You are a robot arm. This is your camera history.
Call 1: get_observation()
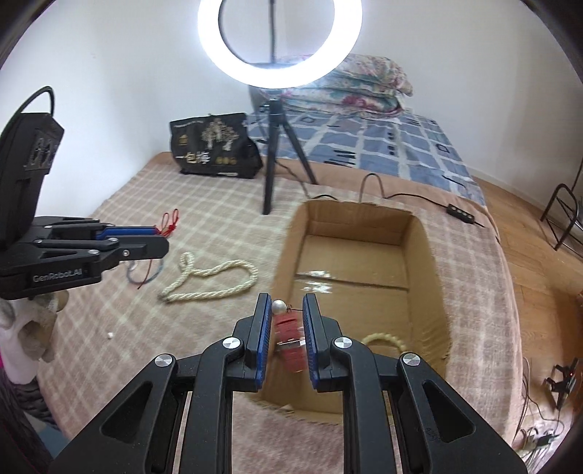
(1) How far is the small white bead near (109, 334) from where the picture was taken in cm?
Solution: 22.5
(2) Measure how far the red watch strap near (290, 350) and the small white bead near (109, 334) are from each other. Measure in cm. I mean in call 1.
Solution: 26.7
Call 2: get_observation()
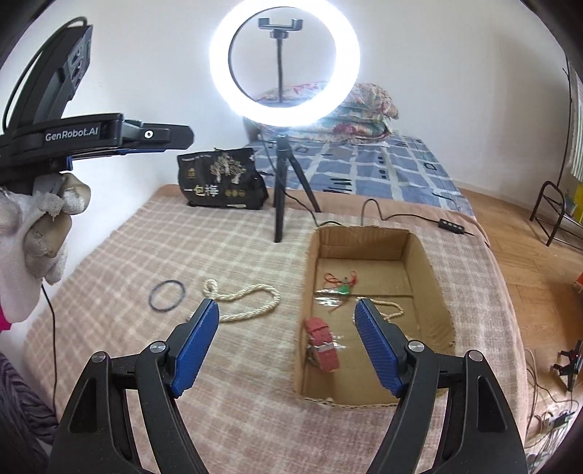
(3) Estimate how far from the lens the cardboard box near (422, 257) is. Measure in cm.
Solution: 28.5
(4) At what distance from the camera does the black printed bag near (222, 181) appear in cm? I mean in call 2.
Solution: 51.2
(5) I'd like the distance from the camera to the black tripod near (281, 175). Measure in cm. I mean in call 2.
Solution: 40.8
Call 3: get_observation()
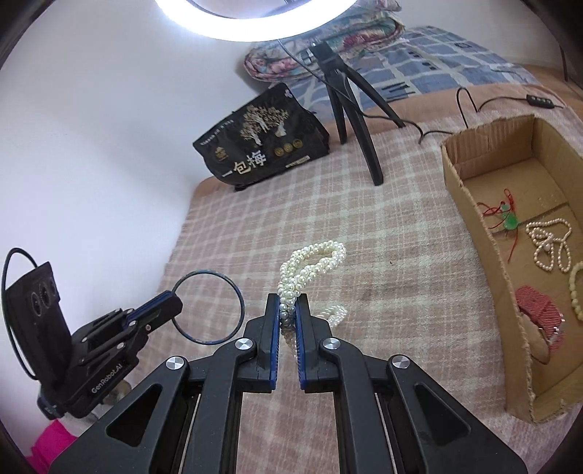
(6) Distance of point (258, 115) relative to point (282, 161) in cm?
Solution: 9.4
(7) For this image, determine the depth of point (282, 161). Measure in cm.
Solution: 38.4
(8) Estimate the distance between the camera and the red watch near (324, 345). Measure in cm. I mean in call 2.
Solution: 19.9
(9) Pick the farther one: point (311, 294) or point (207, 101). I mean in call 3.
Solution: point (207, 101)
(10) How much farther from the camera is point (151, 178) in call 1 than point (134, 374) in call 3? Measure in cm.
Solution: 17.4
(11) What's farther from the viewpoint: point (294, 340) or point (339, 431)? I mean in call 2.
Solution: point (294, 340)
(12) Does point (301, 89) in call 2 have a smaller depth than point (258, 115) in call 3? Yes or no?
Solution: no
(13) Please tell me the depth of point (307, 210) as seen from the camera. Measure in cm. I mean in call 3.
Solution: 31.5
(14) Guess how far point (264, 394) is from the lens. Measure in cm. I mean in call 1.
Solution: 18.3
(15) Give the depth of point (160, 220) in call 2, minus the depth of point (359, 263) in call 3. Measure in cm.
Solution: 30.2
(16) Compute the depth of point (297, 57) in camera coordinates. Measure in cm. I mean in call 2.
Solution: 111.0
